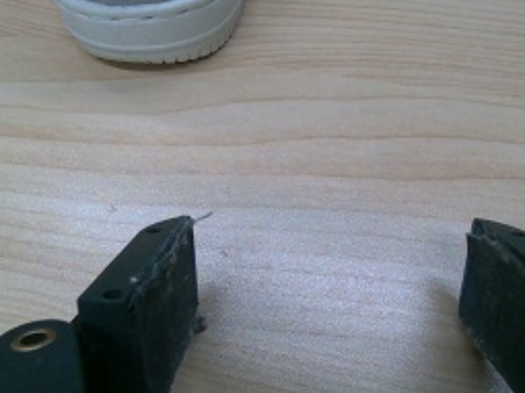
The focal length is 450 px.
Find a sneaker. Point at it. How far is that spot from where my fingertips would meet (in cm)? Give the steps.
Where the fingertips would meet: at (329, 260), depth ≈ 11.2 cm
Sneaker: at (132, 23), depth ≈ 12.7 cm
Ahead = object depth - fingertip depth = 12.7 - 11.2 = 1.5 cm
Right of the fingertips ≈ -5.5 cm
Down from the fingertips ≈ -6.6 cm
Straight-line distance = sqrt(ahead^2 + right^2 + down^2) = sqrt(1.5^2 + (-5.5)^2 + (-6.6)^2) = 8.7 cm
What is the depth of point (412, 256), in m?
0.113
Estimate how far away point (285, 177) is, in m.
0.124
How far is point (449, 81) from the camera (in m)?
0.143
